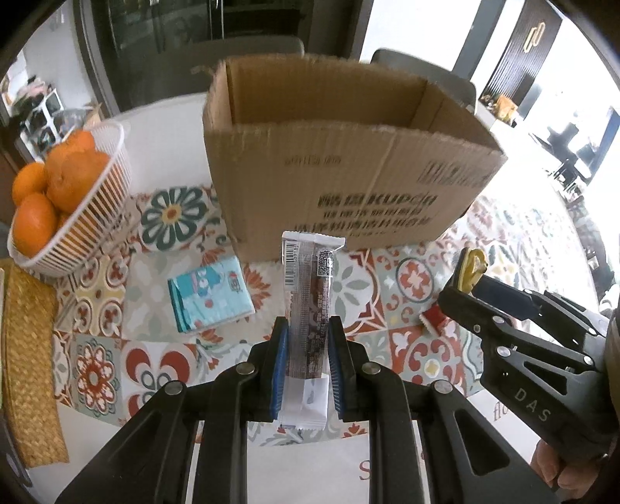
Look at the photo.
Which is closer to where the photo was taken from, the spot at (212, 232) or the blue tissue pack @ (209, 294)? Use a full sentence. Measured from the camera, the closer of the spot at (212, 232) and the blue tissue pack @ (209, 294) is the blue tissue pack @ (209, 294).
depth from camera for the spot at (214, 355)
Use a full sentence. From where the picture was taken, the spot at (214, 355) is about 194 mm away.
Depth estimate for the spot at (485, 312), please. Use a full sentence. The distance from the camera to the spot at (485, 312) is 99 mm.
Between the blue tissue pack @ (209, 294) and the open cardboard box @ (341, 186), what's the distance? Use a full sentence. In the real scene, the blue tissue pack @ (209, 294) and the open cardboard box @ (341, 186) are separated by 136 mm, point to point.
